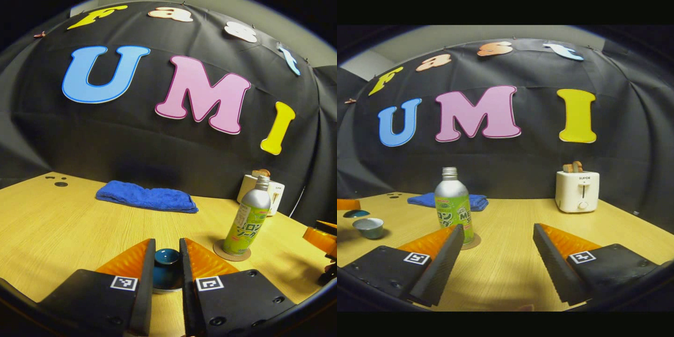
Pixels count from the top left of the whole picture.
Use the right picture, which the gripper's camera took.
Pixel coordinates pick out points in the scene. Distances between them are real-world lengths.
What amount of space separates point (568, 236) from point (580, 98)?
668 millimetres

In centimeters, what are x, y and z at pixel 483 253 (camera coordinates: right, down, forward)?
(-3.9, 17.8, 21.6)

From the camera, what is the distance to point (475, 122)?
551 millimetres

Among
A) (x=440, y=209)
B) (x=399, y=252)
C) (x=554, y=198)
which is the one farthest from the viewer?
(x=554, y=198)

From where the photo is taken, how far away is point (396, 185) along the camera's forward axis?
659 millimetres

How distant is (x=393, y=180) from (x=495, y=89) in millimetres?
799

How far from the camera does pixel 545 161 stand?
1.893 ft

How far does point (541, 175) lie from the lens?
0.592 meters

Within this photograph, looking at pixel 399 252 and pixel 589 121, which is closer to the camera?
pixel 399 252

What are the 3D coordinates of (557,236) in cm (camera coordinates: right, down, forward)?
(5.0, 6.9, 10.9)

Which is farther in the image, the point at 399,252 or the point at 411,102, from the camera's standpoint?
the point at 411,102

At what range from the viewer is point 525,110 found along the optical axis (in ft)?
1.754

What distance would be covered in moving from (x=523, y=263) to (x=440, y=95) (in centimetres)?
74.4

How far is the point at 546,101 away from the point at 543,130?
0.156m

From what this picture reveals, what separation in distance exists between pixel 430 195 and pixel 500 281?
542 millimetres

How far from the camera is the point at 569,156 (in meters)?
0.563

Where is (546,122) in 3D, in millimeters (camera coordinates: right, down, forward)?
(173, -221, 539)

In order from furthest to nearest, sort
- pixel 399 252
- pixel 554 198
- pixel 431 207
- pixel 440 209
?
pixel 554 198, pixel 431 207, pixel 440 209, pixel 399 252

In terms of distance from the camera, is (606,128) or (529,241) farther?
(606,128)

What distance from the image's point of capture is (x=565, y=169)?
515 mm

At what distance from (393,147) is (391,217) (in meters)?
0.498

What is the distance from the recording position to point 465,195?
0.237m

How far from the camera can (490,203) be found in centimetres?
56.5
